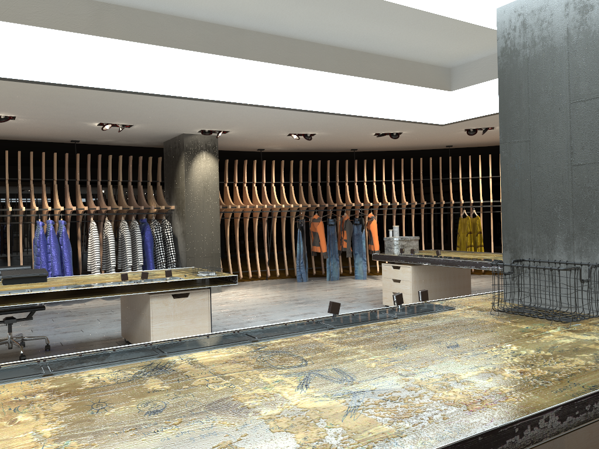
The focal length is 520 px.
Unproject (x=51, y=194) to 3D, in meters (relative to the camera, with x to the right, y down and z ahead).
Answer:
(-7.25, -0.62, 15.14)

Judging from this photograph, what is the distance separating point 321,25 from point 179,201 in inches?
224

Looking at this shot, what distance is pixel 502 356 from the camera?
1948mm

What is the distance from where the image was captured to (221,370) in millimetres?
1861

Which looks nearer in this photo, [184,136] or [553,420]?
[553,420]

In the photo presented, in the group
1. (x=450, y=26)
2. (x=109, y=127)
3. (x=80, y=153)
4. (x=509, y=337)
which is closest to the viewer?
(x=509, y=337)

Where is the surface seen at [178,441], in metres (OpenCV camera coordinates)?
(-0.30, 0.55, 1.27)

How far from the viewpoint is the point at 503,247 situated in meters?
3.15

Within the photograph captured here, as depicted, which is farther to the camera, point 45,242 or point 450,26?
point 45,242

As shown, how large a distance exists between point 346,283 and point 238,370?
818 cm

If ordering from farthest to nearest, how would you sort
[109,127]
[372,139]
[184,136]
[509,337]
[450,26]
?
[372,139] → [184,136] → [109,127] → [450,26] → [509,337]

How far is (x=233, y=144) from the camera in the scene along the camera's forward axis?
10265 millimetres

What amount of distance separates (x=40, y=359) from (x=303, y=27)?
3.03m

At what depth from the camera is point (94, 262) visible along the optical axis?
8.48 metres

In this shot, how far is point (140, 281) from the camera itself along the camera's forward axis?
15.0 ft

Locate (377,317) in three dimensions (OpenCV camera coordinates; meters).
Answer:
(0.40, 0.53, 2.71)

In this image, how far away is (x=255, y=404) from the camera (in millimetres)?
1508

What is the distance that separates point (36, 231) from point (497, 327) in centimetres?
782

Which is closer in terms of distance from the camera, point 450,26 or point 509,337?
point 509,337

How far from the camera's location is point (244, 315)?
6.92 meters

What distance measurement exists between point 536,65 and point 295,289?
270 inches

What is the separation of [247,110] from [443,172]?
14.1 metres

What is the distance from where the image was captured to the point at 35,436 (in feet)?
4.33
